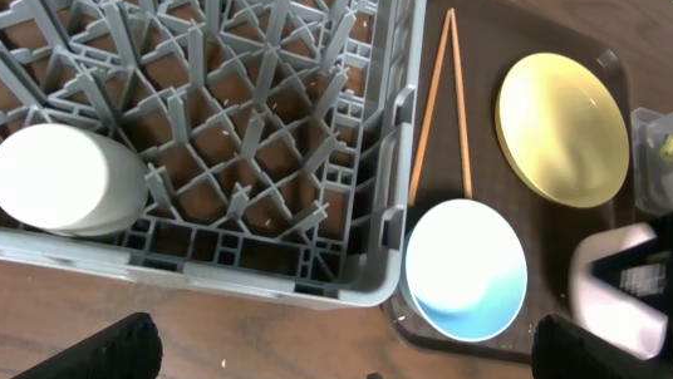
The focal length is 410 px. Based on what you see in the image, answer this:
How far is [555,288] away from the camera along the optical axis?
422mm

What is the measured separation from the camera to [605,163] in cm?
46.9

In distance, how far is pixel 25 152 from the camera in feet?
0.717

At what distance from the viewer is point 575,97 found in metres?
0.488

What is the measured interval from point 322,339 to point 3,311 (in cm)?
23.2

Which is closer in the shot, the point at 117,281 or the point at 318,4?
the point at 117,281

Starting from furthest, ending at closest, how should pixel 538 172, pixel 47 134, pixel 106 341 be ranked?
pixel 538 172
pixel 47 134
pixel 106 341

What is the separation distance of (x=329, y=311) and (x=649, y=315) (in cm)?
27.8

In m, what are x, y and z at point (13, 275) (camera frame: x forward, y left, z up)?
(0.291, 0.232, -0.062)

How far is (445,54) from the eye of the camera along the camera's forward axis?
1.476ft

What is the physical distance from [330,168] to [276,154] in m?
0.049

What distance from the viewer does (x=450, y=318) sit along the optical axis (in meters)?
0.370

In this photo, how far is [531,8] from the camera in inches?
20.15

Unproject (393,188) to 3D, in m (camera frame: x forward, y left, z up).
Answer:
(0.289, -0.041, 0.000)

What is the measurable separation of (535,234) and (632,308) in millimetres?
110

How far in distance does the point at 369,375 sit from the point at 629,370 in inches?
12.25

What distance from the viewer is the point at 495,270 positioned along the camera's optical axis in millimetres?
377

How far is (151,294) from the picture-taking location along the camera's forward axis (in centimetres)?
31.4

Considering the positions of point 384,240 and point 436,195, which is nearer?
point 384,240

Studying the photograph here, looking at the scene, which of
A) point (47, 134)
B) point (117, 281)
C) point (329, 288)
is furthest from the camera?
point (117, 281)

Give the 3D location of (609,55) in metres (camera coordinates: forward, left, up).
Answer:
(0.525, -0.357, 0.174)

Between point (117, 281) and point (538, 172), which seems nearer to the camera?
point (117, 281)

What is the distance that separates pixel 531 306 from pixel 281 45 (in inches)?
14.01
